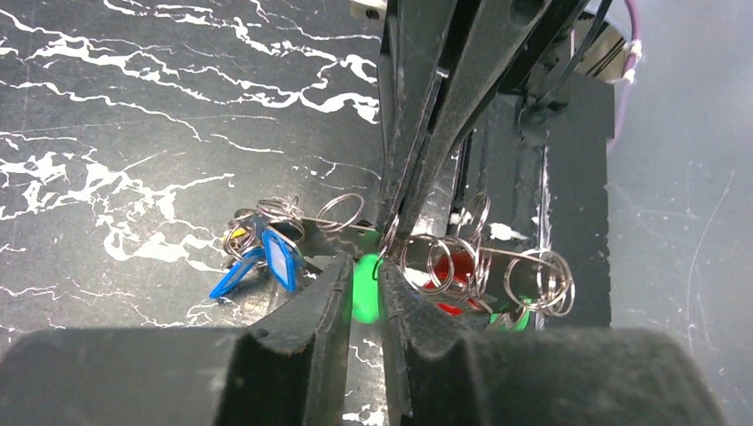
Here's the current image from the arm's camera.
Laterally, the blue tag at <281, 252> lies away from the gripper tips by 3.7cm left.
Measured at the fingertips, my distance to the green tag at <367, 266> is 0.3cm.
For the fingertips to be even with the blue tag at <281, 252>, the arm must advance 1.6cm.
